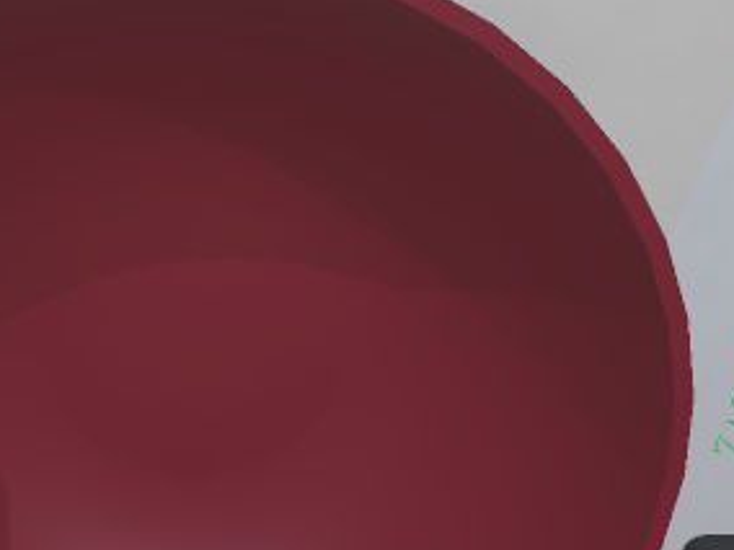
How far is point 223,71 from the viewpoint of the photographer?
0.478 feet

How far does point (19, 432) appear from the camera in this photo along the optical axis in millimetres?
175

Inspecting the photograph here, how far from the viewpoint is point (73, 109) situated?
0.147 meters

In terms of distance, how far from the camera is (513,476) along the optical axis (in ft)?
0.566

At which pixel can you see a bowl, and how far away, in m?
[179,344], 0.176 m

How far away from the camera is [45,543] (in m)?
0.176

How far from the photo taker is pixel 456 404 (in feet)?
0.587

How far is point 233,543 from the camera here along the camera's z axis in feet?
0.618
